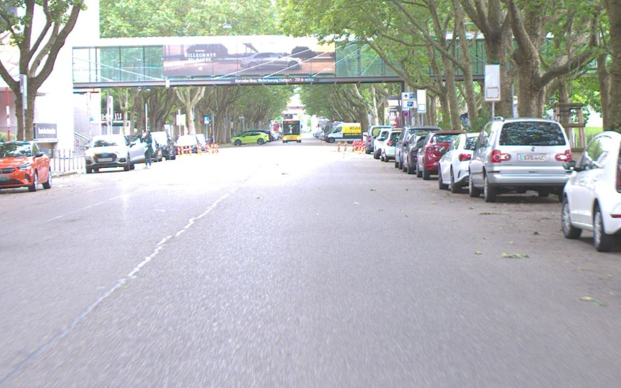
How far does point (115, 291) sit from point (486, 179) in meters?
21.9

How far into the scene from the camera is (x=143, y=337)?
11.7 m

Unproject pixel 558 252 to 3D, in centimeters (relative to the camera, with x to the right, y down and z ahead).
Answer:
(294, 69, 1962)

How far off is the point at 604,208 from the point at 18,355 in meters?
10.7

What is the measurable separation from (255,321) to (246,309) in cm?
76

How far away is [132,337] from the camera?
1182cm

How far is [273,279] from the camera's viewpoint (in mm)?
16025

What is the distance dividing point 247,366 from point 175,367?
445 millimetres

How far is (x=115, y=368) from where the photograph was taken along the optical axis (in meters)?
10.3

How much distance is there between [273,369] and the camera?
10274 mm

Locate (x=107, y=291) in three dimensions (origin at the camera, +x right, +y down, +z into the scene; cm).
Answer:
(-185, 88, 1508)

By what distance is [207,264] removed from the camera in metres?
17.8

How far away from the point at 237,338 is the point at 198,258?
22.5ft

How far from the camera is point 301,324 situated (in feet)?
40.9

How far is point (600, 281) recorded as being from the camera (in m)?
16.1

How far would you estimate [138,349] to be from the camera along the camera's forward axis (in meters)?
11.2

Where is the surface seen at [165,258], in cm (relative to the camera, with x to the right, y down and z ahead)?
(-164, 72, 1869)
